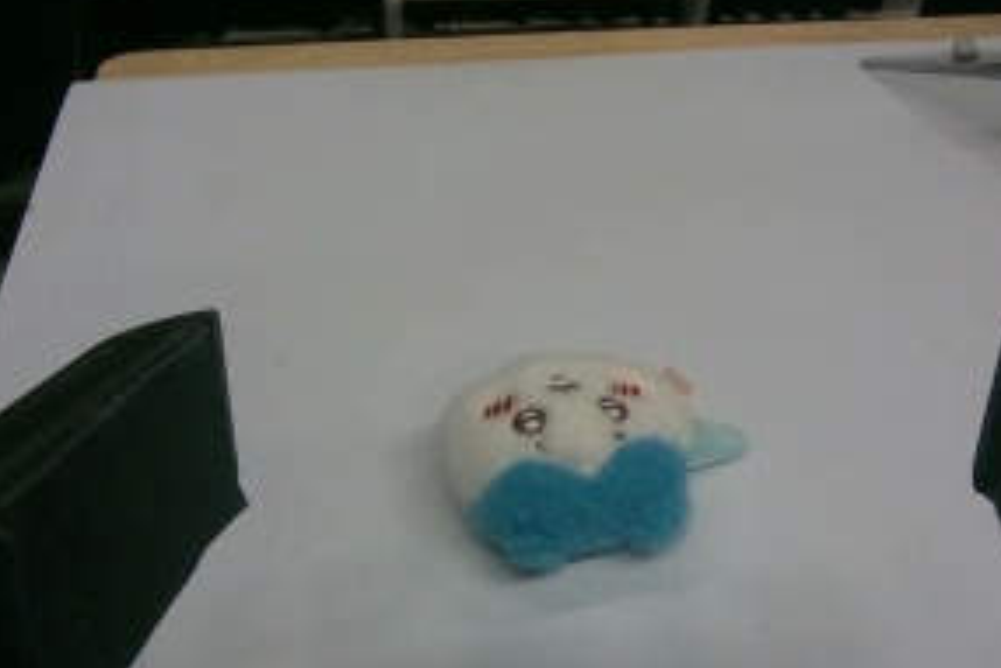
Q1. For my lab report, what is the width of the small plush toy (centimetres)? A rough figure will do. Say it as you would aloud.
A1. five centimetres

